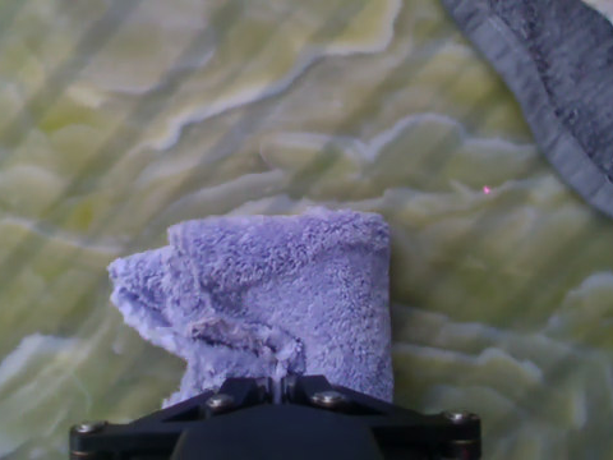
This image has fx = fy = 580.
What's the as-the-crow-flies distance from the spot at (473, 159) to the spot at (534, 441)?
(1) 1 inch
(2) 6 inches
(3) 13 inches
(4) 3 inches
(2) 6 inches
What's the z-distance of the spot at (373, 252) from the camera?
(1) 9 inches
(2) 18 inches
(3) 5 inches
(1) 9 inches
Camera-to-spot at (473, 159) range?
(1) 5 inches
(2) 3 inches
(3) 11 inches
(3) 11 inches
